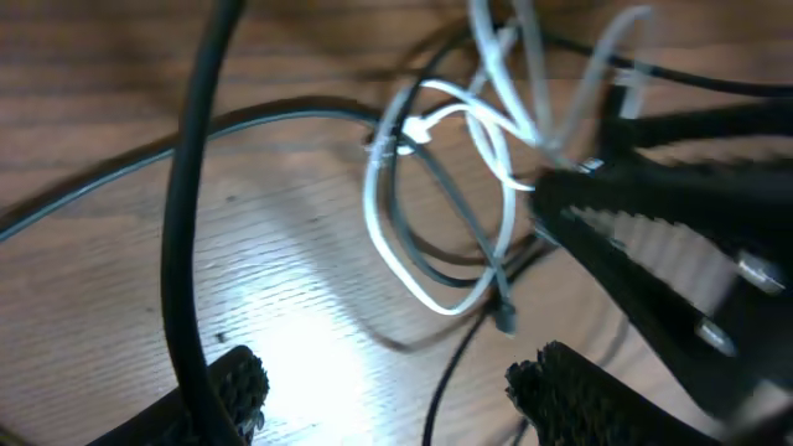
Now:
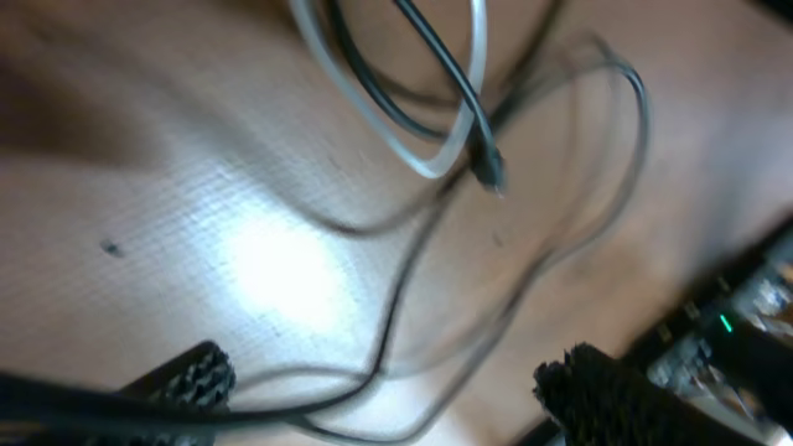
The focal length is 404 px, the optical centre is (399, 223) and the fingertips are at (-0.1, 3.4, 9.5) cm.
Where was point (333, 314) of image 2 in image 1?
[368, 416]
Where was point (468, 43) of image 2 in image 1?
[498, 222]
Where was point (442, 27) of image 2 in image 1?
[481, 211]
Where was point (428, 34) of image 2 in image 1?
[466, 218]
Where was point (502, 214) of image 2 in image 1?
[511, 351]
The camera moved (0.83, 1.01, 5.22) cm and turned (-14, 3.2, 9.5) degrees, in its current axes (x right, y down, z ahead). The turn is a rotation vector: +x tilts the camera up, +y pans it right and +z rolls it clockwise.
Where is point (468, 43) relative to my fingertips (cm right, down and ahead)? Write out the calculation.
Same point in image 1: (498, 222)
Lens distortion: small
With the camera's turn undone = (498, 222) rotated by (14, -3.2, -9.5) degrees = (468, 107)
Parallax in y = 107 - 43 = 64 px
Pixels from centre = 107 - 223 = -116 px
Depth = (focal length × move down - pixels from centre × move ahead) / parallax = (404 × 1.01 - (-116) × 5.22) / 64 = (408.04 - (-605.52)) / 64 = 1013.56 / 64 = 15.8 cm
Right of the camera = (x - centre x) × depth / focal length = (468 - 399) × 15.8 / 404 = 2.7 cm
Down from the camera = (y - centre y) × depth / focal length = (43 - 223) × 15.8 / 404 = -7.0 cm
From the fingertips = (right, down, depth) - fingertips = (2.7, -7.0, 15.8) - (-0.1, 3.4, 9.5) = (2.8, -10.4, 6.3) cm
If I closed now, would that point be between the fingertips? no
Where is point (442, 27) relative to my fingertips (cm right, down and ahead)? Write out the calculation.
Same point in image 1: (481, 211)
Lens distortion: small
With the camera's turn undone = (481, 211) rotated by (14, -3.2, -9.5) degrees = (449, 98)
Parallax in y = 98 - 27 = 71 px
Pixels from centre = 98 - 223 = -125 px
Depth = (focal length × move down - pixels from centre × move ahead) / parallax = (404 × 1.01 - (-125) × 5.22) / 71 = (408.04 - (-652.5)) / 71 = 1060.54 / 71 = 14.9 cm
Right of the camera = (x - centre x) × depth / focal length = (442 - 399) × 14.9 / 404 = 1.6 cm
Down from the camera = (y - centre y) × depth / focal length = (27 - 223) × 14.9 / 404 = -7.2 cm
From the fingertips = (right, down, depth) - fingertips = (1.6, -7.2, 14.9) - (-0.1, 3.4, 9.5) = (1.7, -10.6, 5.4) cm
If I closed now, would that point be between the fingertips? no
